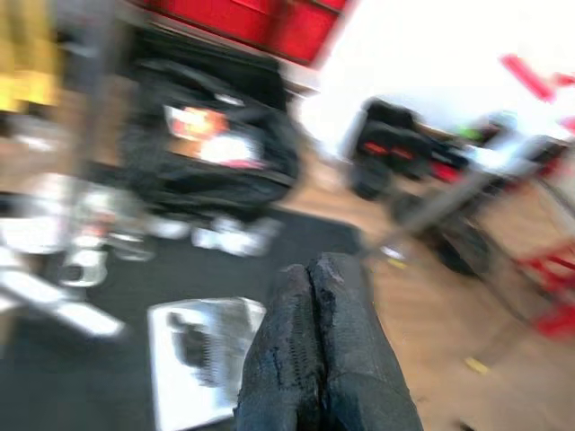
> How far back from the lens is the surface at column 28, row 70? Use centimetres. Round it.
102 cm
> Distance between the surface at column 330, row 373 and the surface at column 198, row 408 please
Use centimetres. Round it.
85 cm
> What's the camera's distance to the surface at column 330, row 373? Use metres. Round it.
0.06 m
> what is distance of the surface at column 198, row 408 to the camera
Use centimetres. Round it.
78 cm
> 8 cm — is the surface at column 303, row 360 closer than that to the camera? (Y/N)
Y
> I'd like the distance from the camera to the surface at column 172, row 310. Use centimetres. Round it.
86 cm
